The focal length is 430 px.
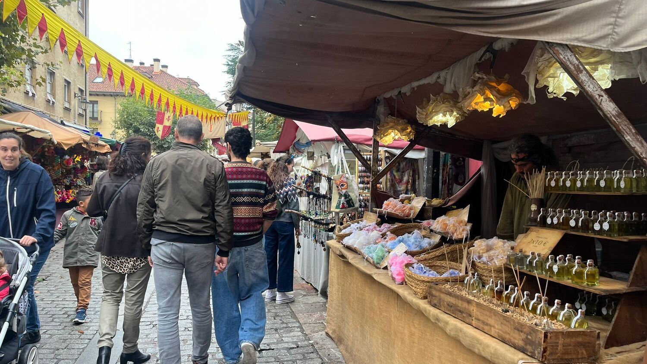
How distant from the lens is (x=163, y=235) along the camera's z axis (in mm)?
3350

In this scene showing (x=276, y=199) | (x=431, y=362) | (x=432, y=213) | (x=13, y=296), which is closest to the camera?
(x=431, y=362)

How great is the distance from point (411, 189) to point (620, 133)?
8.42m

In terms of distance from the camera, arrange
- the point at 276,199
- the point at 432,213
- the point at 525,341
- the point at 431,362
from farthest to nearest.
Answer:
1. the point at 432,213
2. the point at 276,199
3. the point at 431,362
4. the point at 525,341

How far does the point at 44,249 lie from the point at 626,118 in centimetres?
473

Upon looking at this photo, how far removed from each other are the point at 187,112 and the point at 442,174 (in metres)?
8.22

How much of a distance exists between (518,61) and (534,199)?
1.15m

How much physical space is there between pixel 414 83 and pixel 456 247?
172 centimetres

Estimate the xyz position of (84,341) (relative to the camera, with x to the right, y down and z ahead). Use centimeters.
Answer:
(-250, 167, 447)

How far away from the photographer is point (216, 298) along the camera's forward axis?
3896mm

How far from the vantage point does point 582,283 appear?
2.25 metres

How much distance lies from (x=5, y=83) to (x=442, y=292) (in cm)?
877

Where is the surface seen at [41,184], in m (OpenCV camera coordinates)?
(-2.70, 0.03, 4.10)

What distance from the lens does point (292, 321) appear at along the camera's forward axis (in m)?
5.32

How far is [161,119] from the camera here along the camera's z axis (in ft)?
50.7

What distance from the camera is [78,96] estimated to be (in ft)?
68.5

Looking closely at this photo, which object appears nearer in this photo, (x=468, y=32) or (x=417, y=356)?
(x=468, y=32)

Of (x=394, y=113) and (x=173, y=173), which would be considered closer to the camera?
(x=173, y=173)

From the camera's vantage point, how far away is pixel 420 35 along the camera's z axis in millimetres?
2977

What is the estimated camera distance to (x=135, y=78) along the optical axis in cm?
912

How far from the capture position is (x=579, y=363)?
6.07ft

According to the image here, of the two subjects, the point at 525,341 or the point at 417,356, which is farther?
the point at 417,356

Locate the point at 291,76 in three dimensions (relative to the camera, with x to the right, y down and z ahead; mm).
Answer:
(-305, -1012, 4125)
